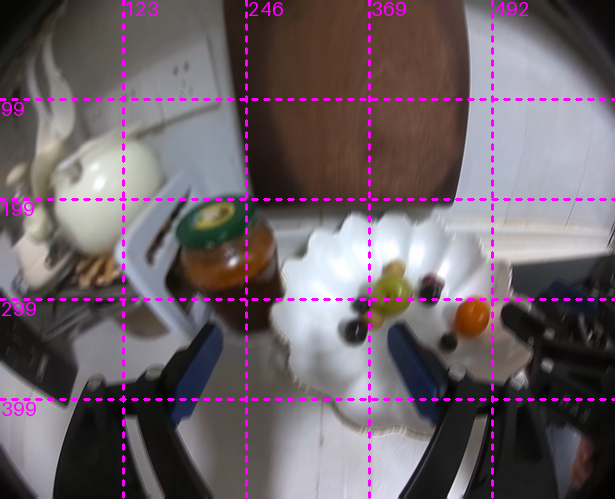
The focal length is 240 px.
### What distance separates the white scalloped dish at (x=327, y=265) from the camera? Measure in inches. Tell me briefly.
Around 11.4 in.

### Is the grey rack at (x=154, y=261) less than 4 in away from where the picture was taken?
No.

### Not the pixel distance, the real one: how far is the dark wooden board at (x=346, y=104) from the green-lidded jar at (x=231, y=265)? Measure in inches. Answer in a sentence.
I'd say 7.9 in.

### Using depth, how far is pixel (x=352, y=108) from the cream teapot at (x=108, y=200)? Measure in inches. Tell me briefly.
Approximately 10.7 in.

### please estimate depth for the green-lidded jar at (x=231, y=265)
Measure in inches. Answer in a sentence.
Its depth is about 8.0 in.

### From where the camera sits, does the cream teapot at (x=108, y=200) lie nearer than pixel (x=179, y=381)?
No.

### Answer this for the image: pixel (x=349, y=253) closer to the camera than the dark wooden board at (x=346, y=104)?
No.

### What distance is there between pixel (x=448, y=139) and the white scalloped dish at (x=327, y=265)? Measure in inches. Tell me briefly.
Close to 8.6 in.

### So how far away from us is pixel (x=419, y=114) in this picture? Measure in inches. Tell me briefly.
7.9 in or so.

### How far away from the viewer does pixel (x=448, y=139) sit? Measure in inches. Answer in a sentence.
That's 8.4 in.

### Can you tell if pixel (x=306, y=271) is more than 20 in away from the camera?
No.

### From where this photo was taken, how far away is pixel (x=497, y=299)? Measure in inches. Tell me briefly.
8.5 in or so.

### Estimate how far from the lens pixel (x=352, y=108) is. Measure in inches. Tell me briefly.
Around 8.2 in.

